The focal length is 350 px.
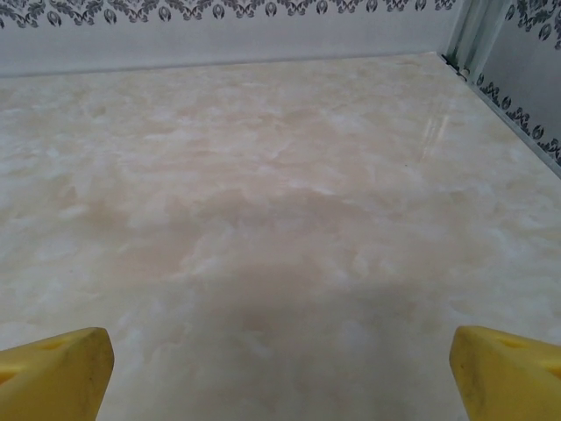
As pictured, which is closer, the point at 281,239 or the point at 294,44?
the point at 281,239

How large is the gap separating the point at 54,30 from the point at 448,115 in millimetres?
431

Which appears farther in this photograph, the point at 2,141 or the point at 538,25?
the point at 538,25

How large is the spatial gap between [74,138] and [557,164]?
0.460 metres

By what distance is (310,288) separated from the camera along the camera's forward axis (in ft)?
0.650

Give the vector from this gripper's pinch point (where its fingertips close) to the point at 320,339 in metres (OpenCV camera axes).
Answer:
(0.020, 0.029, 0.084)

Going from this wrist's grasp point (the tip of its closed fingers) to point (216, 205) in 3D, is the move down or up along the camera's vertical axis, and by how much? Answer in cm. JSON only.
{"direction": "up", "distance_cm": 4.1}

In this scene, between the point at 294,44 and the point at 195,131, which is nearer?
the point at 195,131

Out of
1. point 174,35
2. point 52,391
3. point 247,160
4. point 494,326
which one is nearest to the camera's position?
point 52,391

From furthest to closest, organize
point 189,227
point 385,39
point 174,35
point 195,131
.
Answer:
1. point 385,39
2. point 174,35
3. point 195,131
4. point 189,227

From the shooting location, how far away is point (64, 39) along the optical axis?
15.36 inches

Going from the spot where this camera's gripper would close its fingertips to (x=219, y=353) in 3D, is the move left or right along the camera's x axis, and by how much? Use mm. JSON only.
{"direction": "left", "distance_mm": 31}

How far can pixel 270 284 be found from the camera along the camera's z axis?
19.9 centimetres

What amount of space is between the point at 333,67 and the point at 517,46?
20.7 centimetres

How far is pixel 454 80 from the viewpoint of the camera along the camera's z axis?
1.209ft

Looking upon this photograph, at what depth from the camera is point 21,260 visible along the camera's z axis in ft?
0.690

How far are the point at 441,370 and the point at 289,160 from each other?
0.581ft

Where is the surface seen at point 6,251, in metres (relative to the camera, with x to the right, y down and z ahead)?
(-0.173, 0.023, 0.215)

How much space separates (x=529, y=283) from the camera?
7.85 inches

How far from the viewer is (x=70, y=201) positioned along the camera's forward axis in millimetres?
245

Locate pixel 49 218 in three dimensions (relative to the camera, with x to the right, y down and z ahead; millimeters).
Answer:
(-158, 3, 234)

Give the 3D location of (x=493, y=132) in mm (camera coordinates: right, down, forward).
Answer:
(188, -73, 302)

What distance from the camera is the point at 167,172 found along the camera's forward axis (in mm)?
266

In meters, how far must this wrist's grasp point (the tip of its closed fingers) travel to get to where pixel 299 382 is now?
0.084

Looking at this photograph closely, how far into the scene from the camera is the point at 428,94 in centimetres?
34.8

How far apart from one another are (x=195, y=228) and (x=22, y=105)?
0.250 meters

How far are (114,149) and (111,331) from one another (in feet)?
0.538
